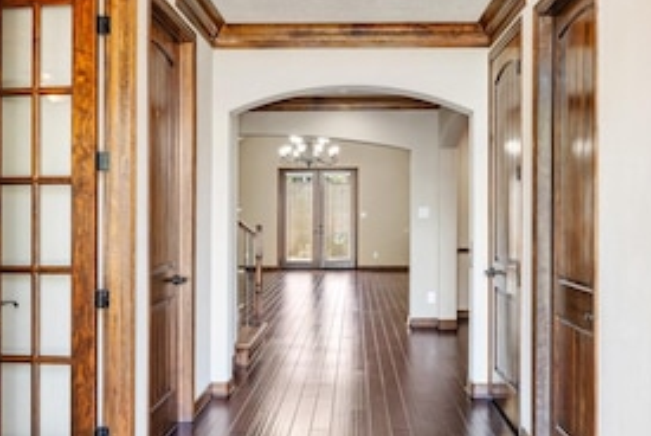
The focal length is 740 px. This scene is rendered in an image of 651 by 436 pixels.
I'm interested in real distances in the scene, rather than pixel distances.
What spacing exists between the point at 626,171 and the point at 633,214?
0.53 ft

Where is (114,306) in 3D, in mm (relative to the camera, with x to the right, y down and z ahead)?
(-940, 399, 3338)

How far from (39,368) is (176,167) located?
5.05 feet

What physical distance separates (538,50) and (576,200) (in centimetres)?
93

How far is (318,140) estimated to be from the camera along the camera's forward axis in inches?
571

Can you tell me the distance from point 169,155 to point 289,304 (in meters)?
6.80

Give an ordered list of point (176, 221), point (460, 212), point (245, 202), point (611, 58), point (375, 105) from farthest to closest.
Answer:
point (245, 202), point (460, 212), point (375, 105), point (176, 221), point (611, 58)

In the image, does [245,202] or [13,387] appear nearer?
[13,387]

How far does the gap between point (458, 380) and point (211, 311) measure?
6.84 feet

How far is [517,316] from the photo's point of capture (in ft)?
14.5

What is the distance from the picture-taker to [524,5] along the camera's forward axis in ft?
13.5

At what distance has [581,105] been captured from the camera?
3.32 meters

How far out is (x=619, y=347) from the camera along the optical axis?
2.65 meters

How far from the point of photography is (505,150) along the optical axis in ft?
15.7

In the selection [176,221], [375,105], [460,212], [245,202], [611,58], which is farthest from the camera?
[245,202]

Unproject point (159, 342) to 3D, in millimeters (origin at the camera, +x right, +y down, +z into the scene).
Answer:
(-916, 692, 4130)

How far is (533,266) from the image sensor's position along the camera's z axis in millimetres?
3943

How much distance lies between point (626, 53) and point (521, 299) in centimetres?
195

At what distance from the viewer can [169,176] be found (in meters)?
4.38

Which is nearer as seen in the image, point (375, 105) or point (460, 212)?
point (375, 105)

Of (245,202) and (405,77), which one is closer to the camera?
(405,77)

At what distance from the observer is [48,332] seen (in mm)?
3425

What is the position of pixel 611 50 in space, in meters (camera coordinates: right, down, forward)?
(1.07, -0.62, 2.75)
